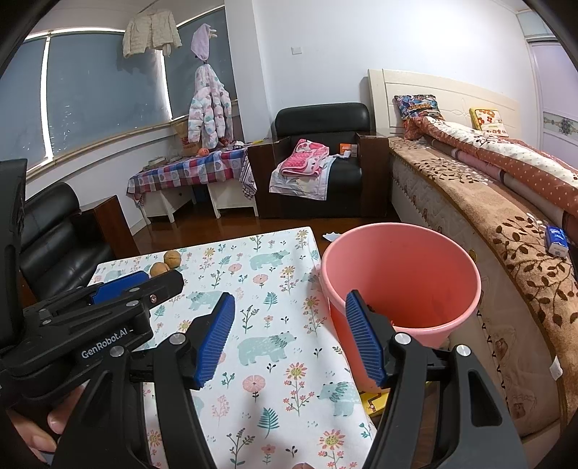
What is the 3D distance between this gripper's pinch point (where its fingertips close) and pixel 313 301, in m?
0.149

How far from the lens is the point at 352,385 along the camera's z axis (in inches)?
6.64

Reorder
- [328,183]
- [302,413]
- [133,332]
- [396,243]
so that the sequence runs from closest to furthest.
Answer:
[133,332] < [302,413] < [396,243] < [328,183]

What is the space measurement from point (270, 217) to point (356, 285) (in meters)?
1.295

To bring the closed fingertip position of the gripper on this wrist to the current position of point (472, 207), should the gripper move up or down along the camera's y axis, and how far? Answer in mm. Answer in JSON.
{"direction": "up", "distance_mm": 115}

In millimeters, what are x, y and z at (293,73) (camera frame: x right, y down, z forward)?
(34, -1503, 1619)

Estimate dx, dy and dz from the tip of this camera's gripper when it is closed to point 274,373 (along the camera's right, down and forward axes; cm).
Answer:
(-1.8, 10.2, 6.8)

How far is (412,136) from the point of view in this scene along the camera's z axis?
4.331 feet

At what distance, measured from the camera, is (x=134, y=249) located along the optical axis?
109.1cm

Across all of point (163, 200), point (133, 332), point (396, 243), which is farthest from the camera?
point (163, 200)

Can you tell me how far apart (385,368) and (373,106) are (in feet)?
6.546

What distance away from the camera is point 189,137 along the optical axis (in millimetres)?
1540

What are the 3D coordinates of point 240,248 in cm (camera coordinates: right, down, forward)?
(-9.1, 2.0, 40.2)

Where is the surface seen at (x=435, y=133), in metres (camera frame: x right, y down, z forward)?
(0.861, -0.621, 1.003)

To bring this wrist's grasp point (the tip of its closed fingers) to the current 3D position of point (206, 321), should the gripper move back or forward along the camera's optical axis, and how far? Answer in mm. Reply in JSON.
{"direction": "back", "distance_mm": 40}

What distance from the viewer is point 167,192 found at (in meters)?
1.804

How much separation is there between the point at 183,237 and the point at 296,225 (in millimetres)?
900

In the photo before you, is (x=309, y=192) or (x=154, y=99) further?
(x=154, y=99)

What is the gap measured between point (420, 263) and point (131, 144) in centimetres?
239.1

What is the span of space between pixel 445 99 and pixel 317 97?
1.188 meters

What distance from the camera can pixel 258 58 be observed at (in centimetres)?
150.0

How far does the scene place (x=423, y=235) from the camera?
323 millimetres

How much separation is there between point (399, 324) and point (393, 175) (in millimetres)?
1102

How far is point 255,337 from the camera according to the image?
24.1 cm

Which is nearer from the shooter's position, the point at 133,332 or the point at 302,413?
the point at 133,332

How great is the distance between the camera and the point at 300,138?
1694 millimetres
